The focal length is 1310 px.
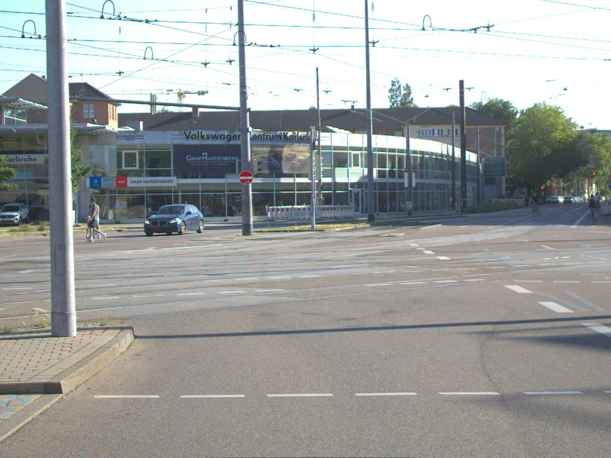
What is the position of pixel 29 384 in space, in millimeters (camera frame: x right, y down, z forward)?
(-2179, 1217, 10338)

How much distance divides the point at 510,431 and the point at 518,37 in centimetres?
2397

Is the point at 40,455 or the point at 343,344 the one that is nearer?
the point at 40,455

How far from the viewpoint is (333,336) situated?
15.3m

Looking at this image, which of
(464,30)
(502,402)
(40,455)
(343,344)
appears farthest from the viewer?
(464,30)

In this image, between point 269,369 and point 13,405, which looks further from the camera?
point 269,369

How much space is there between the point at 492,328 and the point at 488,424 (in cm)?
699

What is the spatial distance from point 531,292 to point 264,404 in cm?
1179

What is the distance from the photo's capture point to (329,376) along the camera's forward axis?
464 inches

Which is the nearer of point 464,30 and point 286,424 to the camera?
point 286,424

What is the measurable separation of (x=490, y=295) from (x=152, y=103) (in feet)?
122

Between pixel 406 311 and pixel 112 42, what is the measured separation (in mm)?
14617

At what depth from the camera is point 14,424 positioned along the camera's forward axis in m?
9.05

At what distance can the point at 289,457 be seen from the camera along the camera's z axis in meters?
8.01

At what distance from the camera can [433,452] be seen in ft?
26.8

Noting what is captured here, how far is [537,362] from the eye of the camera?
13.1 m

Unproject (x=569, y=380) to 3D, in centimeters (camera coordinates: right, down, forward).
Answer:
(237, 135, 1175)

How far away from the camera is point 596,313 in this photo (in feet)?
59.5

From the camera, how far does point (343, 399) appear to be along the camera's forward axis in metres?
10.5

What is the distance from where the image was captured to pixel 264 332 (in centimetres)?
1560

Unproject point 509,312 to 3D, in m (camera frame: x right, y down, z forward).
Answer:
(2.84, 1.15, 18.22)

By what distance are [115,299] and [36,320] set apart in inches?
124

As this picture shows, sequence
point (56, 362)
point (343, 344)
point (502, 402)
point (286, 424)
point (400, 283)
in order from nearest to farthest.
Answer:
point (286, 424) → point (502, 402) → point (56, 362) → point (343, 344) → point (400, 283)
